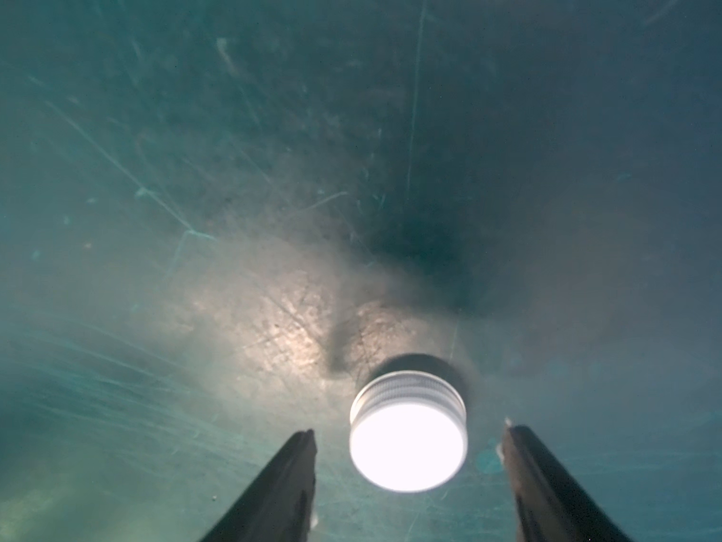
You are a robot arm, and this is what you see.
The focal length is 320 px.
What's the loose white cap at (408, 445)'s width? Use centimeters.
3.7 cm or so.
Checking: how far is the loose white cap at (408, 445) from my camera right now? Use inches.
Maybe 4.1 in.
